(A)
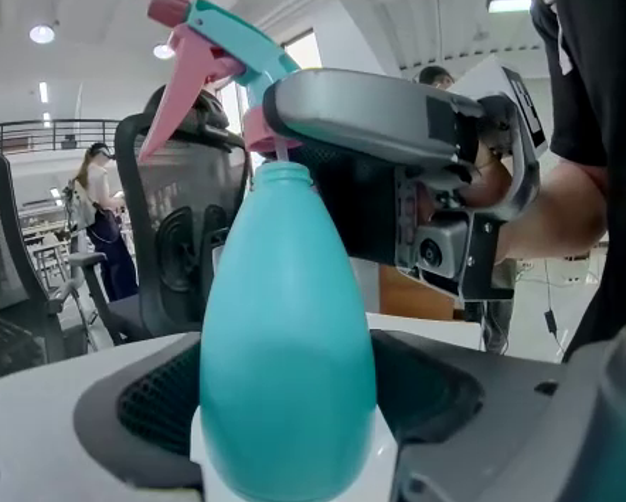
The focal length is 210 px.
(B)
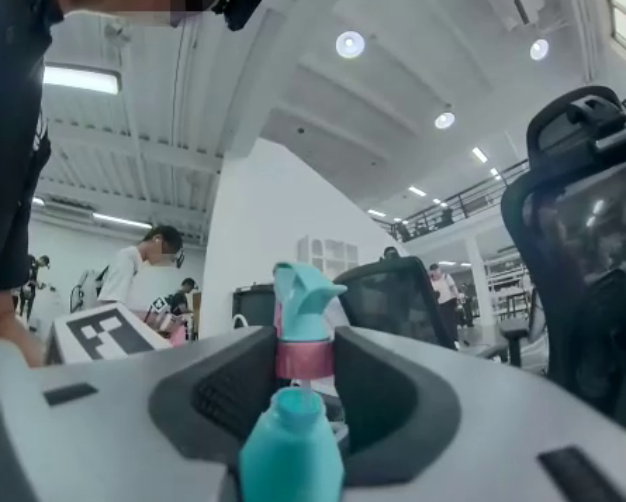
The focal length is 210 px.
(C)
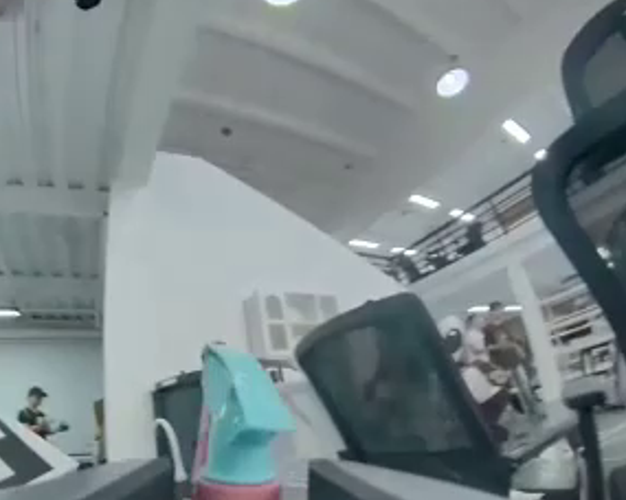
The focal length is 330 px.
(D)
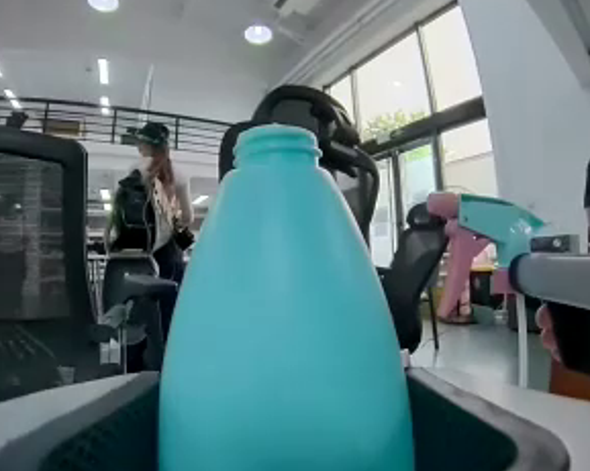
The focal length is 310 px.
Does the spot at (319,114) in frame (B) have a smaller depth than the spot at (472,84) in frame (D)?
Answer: No.
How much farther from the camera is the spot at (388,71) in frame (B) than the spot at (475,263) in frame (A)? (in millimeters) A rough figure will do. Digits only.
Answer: 3114
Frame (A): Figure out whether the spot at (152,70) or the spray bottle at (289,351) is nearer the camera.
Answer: spray bottle at (289,351)
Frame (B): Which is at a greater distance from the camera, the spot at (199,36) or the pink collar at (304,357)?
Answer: spot at (199,36)
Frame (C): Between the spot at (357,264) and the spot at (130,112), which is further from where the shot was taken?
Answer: spot at (357,264)
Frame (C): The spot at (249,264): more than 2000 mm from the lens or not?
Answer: Yes.
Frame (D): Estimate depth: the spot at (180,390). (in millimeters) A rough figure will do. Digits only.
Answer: 84
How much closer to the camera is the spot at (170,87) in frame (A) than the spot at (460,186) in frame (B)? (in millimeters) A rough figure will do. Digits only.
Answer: 4875
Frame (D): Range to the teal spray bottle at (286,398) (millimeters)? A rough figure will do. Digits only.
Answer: 77
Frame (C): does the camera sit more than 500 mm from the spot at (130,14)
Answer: Yes.
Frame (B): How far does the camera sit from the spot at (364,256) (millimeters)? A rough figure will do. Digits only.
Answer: 3731
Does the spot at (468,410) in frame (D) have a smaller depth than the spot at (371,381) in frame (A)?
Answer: Yes.
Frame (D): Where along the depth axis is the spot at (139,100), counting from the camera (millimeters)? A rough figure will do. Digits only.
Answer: 5074
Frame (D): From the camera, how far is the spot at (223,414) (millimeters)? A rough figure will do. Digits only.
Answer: 77
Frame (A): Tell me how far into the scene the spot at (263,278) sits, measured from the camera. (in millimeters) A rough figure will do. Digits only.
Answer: 85
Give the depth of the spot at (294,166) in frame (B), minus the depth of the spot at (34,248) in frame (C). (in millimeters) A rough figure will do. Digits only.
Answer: 921
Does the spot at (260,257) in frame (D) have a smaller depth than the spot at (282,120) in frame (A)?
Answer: No.
